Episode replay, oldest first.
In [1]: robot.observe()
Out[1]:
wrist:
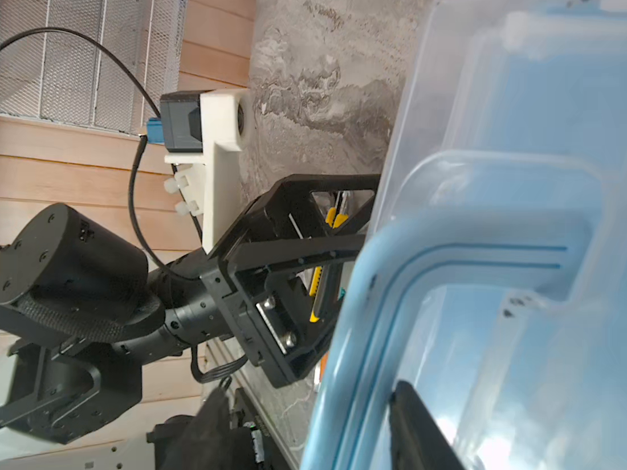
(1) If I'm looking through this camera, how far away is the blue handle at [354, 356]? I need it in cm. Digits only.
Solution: 8.7
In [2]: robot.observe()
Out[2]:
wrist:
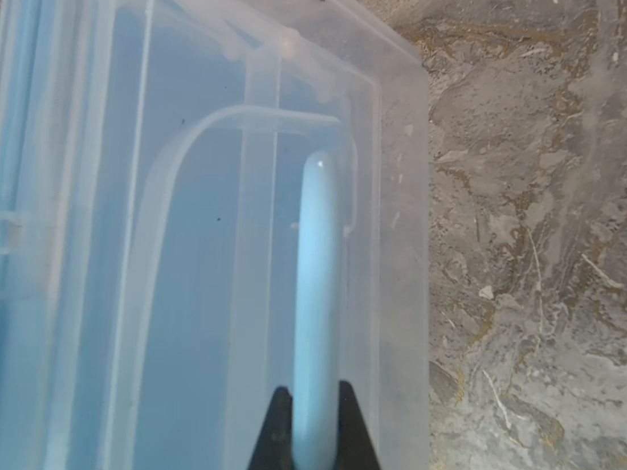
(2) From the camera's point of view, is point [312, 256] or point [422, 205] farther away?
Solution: point [422, 205]
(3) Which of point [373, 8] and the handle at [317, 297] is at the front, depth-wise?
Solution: handle at [317, 297]
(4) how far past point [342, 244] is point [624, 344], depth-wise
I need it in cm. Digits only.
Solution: 8.9
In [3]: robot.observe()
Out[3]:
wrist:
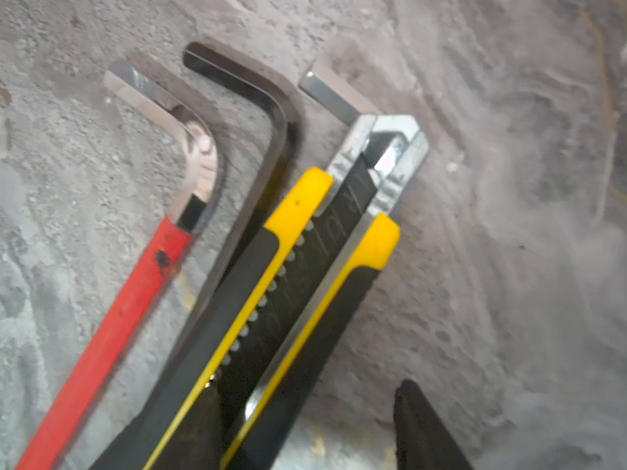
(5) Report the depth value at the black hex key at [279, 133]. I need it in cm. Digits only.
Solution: 11.3
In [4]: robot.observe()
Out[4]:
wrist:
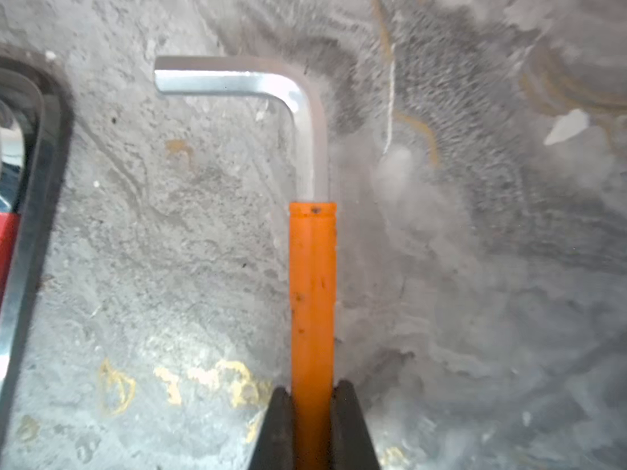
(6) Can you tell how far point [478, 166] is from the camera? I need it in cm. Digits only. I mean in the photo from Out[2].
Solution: 18.9
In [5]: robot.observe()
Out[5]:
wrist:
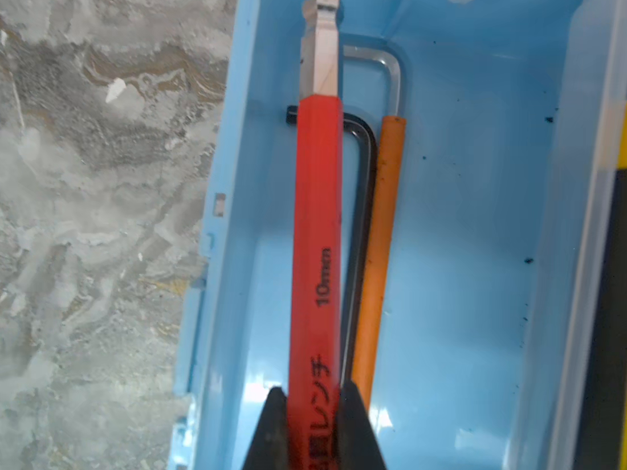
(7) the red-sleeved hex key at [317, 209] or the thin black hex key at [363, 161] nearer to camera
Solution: red-sleeved hex key
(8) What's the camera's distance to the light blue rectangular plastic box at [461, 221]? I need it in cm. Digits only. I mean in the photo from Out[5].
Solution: 18.9
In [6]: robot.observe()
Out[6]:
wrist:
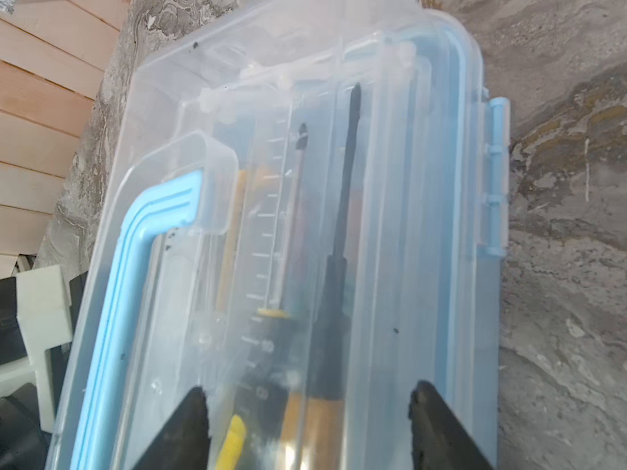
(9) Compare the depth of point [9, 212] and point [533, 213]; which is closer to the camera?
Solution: point [533, 213]
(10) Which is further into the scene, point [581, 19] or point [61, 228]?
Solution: point [61, 228]
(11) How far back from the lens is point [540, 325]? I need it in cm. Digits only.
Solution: 17.0
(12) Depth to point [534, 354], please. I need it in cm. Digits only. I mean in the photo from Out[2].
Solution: 17.7
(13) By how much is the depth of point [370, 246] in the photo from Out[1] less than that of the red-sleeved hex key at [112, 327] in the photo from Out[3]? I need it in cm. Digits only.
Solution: 3.2
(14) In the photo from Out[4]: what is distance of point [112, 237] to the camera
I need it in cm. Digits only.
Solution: 12.1
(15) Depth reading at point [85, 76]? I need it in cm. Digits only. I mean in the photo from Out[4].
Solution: 11.6
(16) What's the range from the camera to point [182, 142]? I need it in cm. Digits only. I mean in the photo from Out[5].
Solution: 18.5
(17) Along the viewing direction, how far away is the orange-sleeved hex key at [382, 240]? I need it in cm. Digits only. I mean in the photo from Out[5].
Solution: 18.3
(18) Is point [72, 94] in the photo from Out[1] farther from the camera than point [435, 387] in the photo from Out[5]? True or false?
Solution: True.
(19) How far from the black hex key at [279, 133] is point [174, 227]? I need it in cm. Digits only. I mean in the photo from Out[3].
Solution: 4.1
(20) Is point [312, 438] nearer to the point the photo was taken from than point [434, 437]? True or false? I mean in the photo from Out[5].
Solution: True.
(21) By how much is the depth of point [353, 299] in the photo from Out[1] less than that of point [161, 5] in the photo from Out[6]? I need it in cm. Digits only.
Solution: 38.3
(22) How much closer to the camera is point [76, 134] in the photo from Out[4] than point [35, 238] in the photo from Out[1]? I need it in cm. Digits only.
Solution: 8.9
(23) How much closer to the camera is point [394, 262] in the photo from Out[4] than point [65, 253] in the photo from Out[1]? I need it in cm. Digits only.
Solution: 8.2
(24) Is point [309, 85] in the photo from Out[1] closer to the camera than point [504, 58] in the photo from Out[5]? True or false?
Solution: False.
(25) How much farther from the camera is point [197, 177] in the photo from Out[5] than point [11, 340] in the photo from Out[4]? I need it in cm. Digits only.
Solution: 6.3
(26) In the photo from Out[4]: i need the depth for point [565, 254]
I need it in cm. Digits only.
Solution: 11.3
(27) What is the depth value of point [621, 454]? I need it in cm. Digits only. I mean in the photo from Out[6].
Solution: 15.1
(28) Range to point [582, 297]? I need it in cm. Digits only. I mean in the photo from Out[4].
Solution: 11.4
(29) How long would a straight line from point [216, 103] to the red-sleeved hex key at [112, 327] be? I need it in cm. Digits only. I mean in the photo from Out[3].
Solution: 7.3
